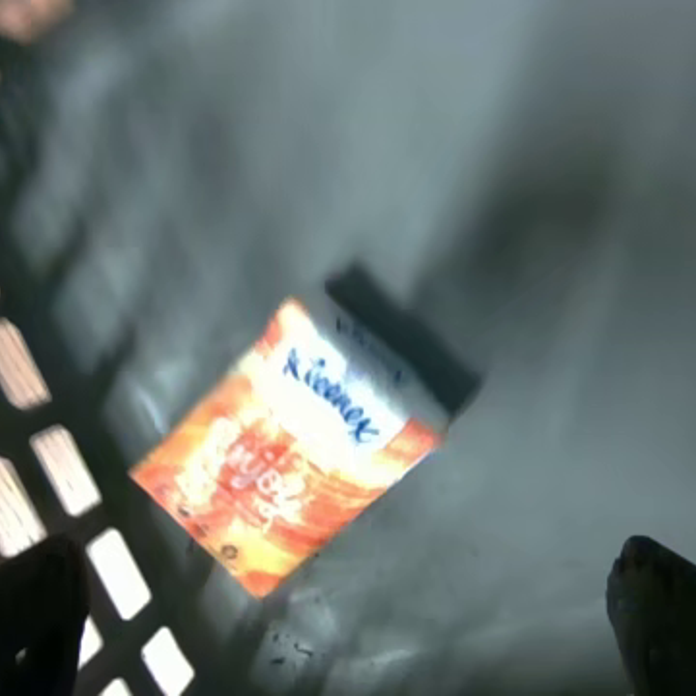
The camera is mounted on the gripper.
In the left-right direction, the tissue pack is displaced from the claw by 0.6 inches to the left.
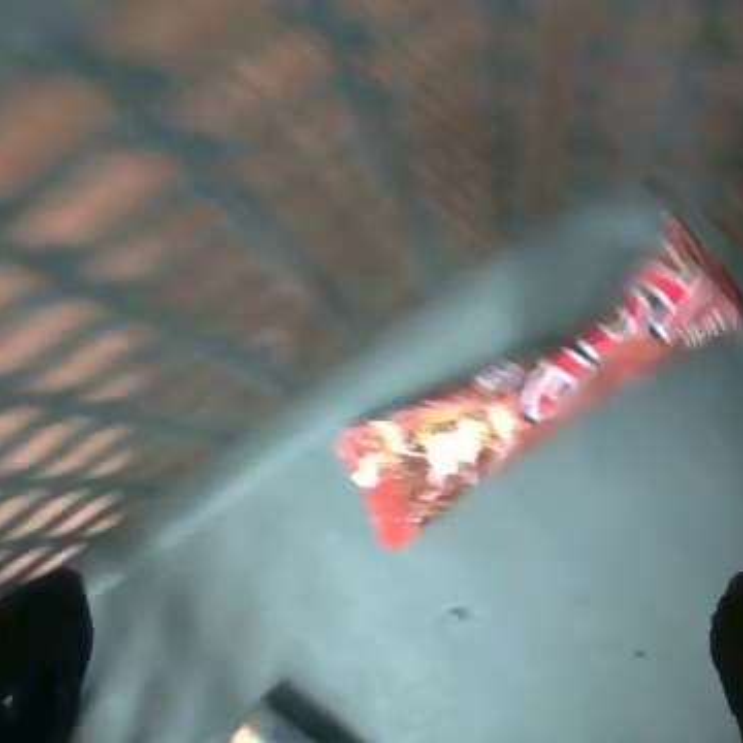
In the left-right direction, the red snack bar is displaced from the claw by 2.4 inches to the right.
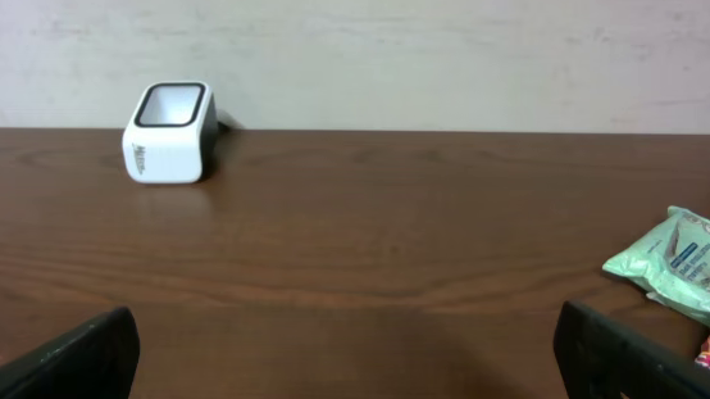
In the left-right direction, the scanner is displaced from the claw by 7.5 inches to the left.
